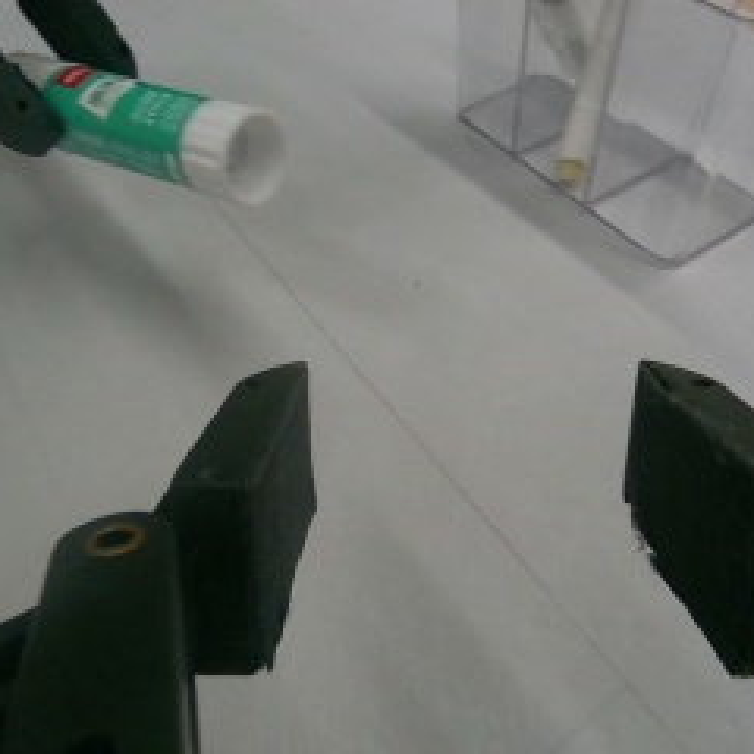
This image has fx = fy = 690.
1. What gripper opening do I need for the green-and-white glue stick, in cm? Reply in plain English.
Side to side, the width of the green-and-white glue stick is about 2.2 centimeters.
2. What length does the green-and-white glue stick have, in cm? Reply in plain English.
In the real world, the longest dimension of the green-and-white glue stick is about 6.9 centimeters.
